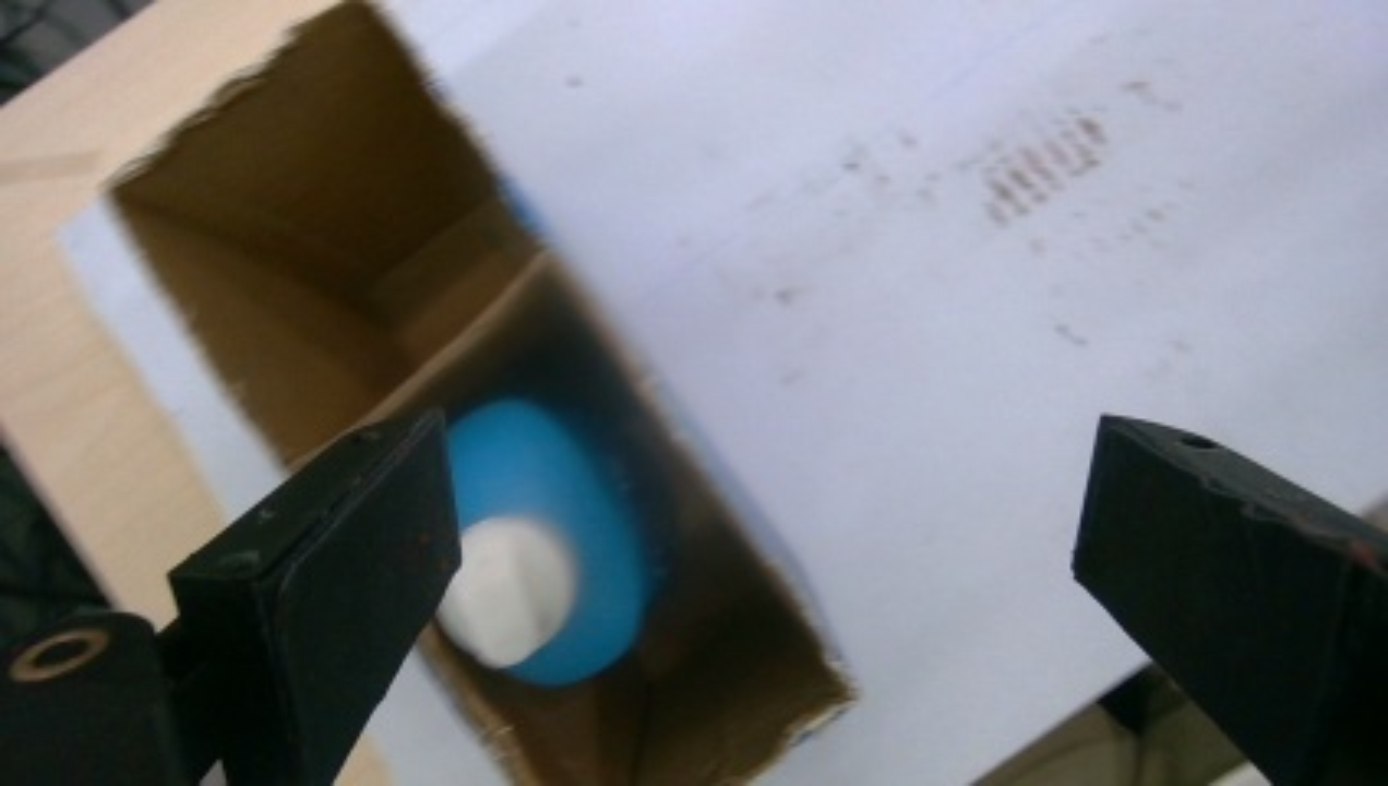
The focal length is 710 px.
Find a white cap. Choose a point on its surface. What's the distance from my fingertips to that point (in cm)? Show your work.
Where the fingertips would meet: pixel (755, 441), depth ≈ 11.4 cm
White cap: pixel (509, 597), depth ≈ 16.1 cm
Forward = object depth − fingertip depth = 16.1 − 11.4 = 4.7 cm
Right of the fingertips ≈ -5.2 cm
Down from the fingertips ≈ 3.9 cm
Distance = √(forward² + right² + down²) = √(4.7² + (-5.2)² + 3.9²) = 8.0 cm
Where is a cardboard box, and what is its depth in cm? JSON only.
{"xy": [358, 283], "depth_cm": 34.9}
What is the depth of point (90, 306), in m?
0.385
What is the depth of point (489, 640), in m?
0.161
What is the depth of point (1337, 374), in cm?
35.7
